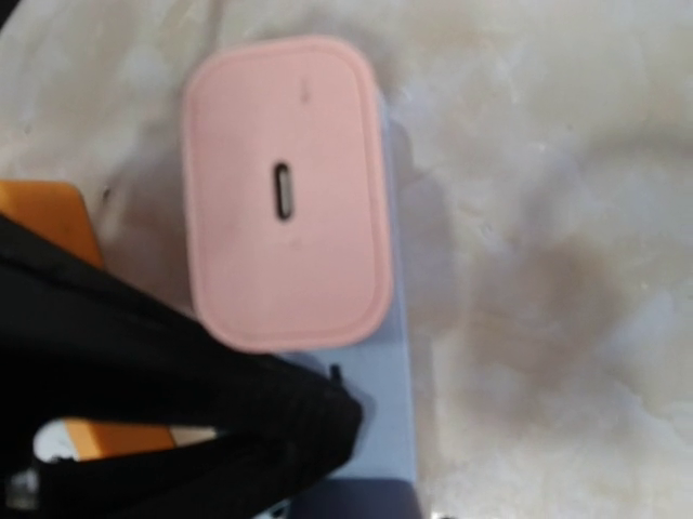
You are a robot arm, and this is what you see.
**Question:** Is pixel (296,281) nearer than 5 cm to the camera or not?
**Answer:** No.

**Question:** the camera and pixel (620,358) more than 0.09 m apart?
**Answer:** Yes.

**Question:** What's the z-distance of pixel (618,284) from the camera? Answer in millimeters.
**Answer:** 132

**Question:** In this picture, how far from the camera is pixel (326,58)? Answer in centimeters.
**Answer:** 7.5

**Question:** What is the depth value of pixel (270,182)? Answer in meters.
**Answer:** 0.075

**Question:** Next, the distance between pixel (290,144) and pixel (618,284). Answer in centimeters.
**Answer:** 9.9

